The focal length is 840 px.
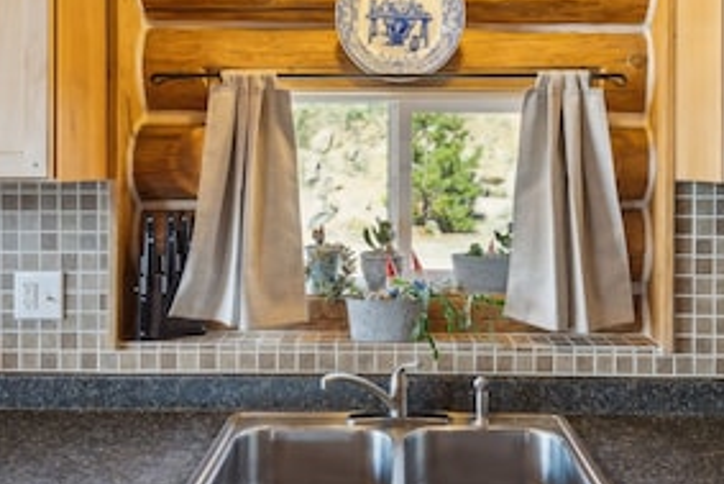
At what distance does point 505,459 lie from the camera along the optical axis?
6.55ft

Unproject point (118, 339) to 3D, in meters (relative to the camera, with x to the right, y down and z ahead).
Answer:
(-0.60, 0.23, 2.13)

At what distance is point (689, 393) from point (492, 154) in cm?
76

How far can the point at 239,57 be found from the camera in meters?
2.10

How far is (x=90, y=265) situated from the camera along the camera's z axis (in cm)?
209

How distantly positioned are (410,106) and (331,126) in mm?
219

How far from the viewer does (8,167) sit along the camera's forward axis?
1.74 m

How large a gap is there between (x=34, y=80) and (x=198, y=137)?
49 cm

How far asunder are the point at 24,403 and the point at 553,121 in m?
1.46

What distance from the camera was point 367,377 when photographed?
2.07 m

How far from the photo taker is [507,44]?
2072 millimetres

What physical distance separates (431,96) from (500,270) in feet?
1.59

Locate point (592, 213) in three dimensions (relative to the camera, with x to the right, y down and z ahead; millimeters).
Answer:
(564, -73, 2041)

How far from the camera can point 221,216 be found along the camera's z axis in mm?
2078

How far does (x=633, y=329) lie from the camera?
2.16m

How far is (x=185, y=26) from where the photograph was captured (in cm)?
211

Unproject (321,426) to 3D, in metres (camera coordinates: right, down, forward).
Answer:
(-0.09, 0.42, 2.01)

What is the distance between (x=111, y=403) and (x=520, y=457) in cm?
98
